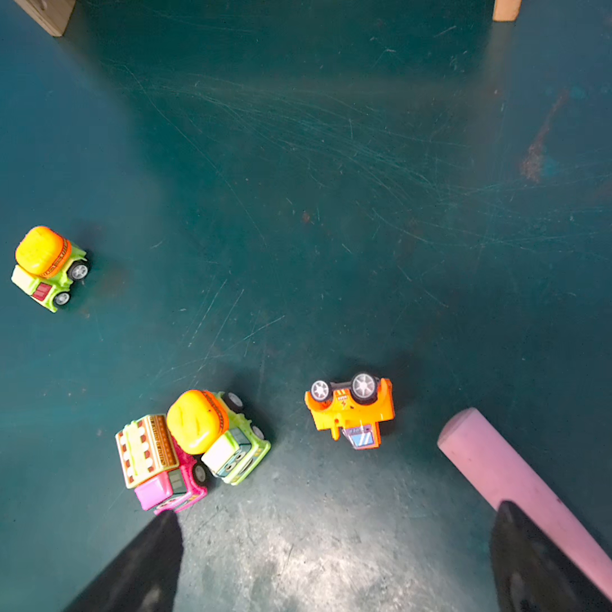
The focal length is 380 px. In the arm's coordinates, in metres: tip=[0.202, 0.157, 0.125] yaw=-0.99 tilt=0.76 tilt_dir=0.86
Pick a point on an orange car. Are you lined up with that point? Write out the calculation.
Orange car: pixel (351, 406)
Where the gripper would land, going straight down: (377, 467)
Gap right in the picture ≈ -0.008 m
Gap up in the picture ≈ 0.029 m
Picture right, in the arm's axes = (cos(yaw), sin(yaw)) = (cos(-0.99), sin(-0.99)) = (0.549, -0.836)
Picture up, in the arm's axes = (-sin(yaw), cos(yaw)) = (0.836, 0.549)
Move = gap right · picture right + gap up · picture up = -0.008 · (0.549, -0.836) + 0.029 · (0.836, 0.549) = (0.020, 0.023) m
Goal = tip + move = (0.202, 0.157) + (0.020, 0.023) = (0.222, 0.180) m
Length of the move = √(0.020² + 0.023²) = 0.030 m
Lined up (within 0.02 m)? 0.030 ≥ 0.02, so no
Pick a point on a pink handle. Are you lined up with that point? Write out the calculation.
Pink handle: pixel (472, 444)
Where the gripper would land, going straight down: (377, 467)
Gap right in the picture ≈ 0.046 m
Gap up in the picture ≈ 0.013 m
Picture right, in the arm's axes = (cos(yaw), sin(yaw)) = (cos(-0.99), sin(-0.99)) = (0.549, -0.836)
Picture up, in the arm's axes = (-sin(yaw), cos(yaw)) = (0.836, 0.549)
Move = gap right · picture right + gap up · picture up = 0.046 · (0.549, -0.836) + 0.013 · (0.836, 0.549) = (0.036, -0.031) m
Goal = tip + move = (0.202, 0.157) + (0.036, -0.031) = (0.238, 0.126) m
Length of the move = √(0.036² + (-0.031)²) = 0.048 m
Lined up (within 0.02 m)? 0.048 ≥ 0.02, so no
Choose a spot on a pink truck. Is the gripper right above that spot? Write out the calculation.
Pink truck: pixel (168, 479)
Where the gripper would land, going straight down: (377, 467)
Gap right in the picture ≈ -0.109 m
Gap up in the picture ≈ -0.005 m
Picture right, in the arm's axes = (cos(yaw), sin(yaw)) = (cos(-0.99), sin(-0.99)) = (0.549, -0.836)
Picture up, in the arm's axes = (-sin(yaw), cos(yaw)) = (0.836, 0.549)
Move = gap right · picture right + gap up · picture up = -0.109 · (0.549, -0.836) + (-0.005) · (0.836, 0.549) = (-0.064, 0.088) m
Goal = tip + move = (0.202, 0.157) + (-0.064, 0.088) = (0.138, 0.245) m
Length of the move = √((-0.064)² + 0.088²) = 0.109 m
Lined up (within 0.02 m)? 0.109 ≥ 0.02, so no
